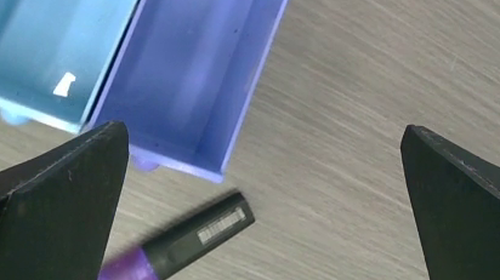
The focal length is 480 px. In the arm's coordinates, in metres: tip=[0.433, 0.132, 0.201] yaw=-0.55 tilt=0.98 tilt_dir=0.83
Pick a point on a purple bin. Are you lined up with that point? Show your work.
Purple bin: pixel (181, 81)
Going straight down, the gripper lands at: (193, 122)
Offset right in the picture ≈ -0.009 m
Offset up in the picture ≈ 0.028 m
Picture right, in the arm's axes = (cos(yaw), sin(yaw)) = (cos(-0.55), sin(-0.55)) = (0.853, -0.523)
Picture up, in the arm's axes = (-sin(yaw), cos(yaw)) = (0.523, 0.853)
Move = offset right × picture right + offset up × picture up = -0.009 × (0.853, -0.523) + 0.028 × (0.523, 0.853) = (0.007, 0.029) m
Goal = tip + move = (0.433, 0.132) + (0.007, 0.029) = (0.440, 0.161) m
Length of the move = √(0.007² + 0.029²) = 0.030 m
Lined up (within 0.02 m)? 0.030 ≥ 0.02, so no
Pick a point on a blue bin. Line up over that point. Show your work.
Blue bin: pixel (30, 43)
Going straight down, the gripper lands at: (193, 122)
Offset right in the picture ≈ -0.103 m
Offset up in the picture ≈ 0.049 m
Picture right, in the arm's axes = (cos(yaw), sin(yaw)) = (cos(-0.55), sin(-0.55)) = (0.853, -0.523)
Picture up, in the arm's axes = (-sin(yaw), cos(yaw)) = (0.523, 0.853)
Move = offset right × picture right + offset up × picture up = -0.103 × (0.853, -0.523) + 0.049 × (0.523, 0.853) = (-0.062, 0.096) m
Goal = tip + move = (0.433, 0.132) + (-0.062, 0.096) = (0.371, 0.228) m
Length of the move = √((-0.062)² + 0.096²) = 0.114 m
Already lined up (within 0.02 m)? 0.114 ≥ 0.02, so no
